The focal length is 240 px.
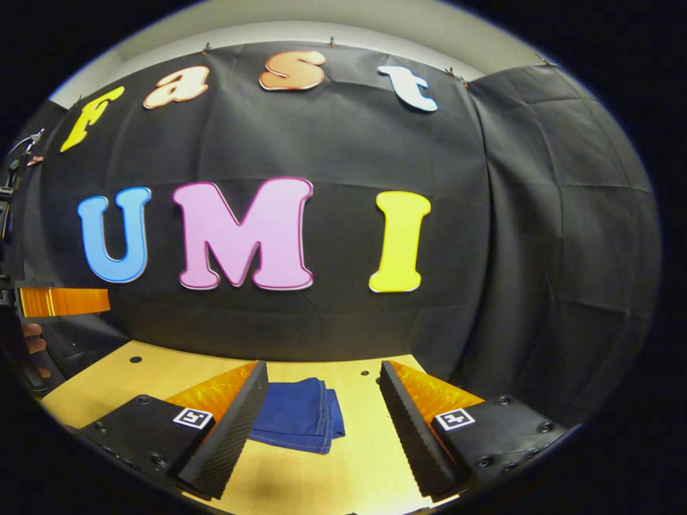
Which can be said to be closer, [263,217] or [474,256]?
[263,217]

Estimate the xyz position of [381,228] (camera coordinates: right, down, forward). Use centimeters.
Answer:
(10.2, -8.6, 59.2)

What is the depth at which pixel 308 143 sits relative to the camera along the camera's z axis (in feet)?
1.72

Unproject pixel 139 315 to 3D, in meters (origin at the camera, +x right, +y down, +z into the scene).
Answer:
(-0.664, 0.217, 0.505)

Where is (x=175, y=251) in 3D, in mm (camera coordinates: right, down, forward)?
(-438, -22, 483)

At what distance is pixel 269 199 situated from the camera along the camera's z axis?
1.705 feet

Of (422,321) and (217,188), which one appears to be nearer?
(217,188)

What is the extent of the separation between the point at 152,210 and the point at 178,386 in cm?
58.0

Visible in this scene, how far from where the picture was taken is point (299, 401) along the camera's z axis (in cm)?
44.0

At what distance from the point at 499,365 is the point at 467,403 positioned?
0.80 meters

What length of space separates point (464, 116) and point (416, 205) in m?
0.51

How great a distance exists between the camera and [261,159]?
1.654ft

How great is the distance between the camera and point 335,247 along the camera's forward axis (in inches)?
22.57

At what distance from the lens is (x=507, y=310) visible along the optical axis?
61.0 cm

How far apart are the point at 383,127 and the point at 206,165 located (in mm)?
505

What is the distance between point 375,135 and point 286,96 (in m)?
0.29

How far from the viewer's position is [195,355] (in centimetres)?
60.5

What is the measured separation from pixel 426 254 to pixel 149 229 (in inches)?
31.28

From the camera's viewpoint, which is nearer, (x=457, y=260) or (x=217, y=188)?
(x=217, y=188)

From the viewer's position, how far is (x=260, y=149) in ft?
1.64

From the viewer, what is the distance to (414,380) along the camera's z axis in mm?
109
